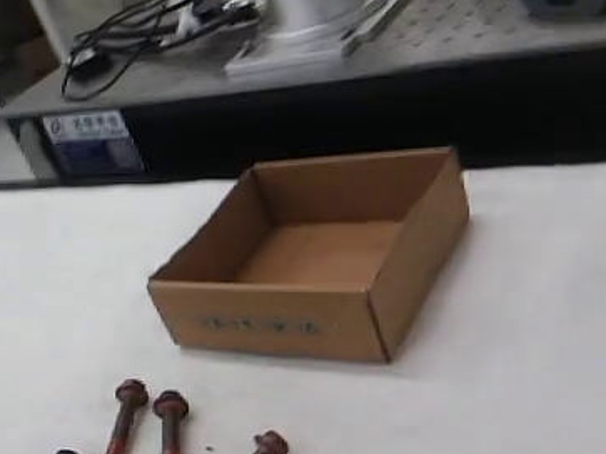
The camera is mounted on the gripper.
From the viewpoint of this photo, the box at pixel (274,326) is 45.6 centimetres away.
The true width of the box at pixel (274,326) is 18.2 centimetres.
